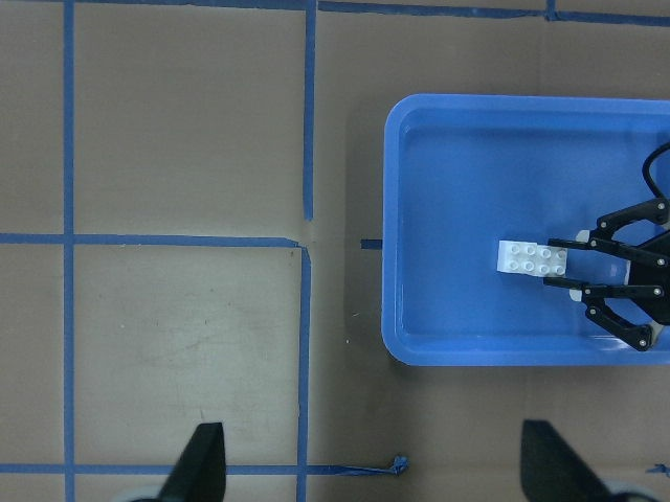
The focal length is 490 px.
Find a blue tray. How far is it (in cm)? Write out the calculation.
Location: (485, 169)
Endpoints: (526, 97), (526, 364)
Size in the image = 364 - 97 = 267 px
Physical size ≈ 25.6 cm
Depth = focal length · physical size / size in the image = 490 · 25.6 / 267 = 47.0 cm
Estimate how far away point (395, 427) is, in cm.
51.6
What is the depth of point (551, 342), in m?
0.500
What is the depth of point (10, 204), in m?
0.479
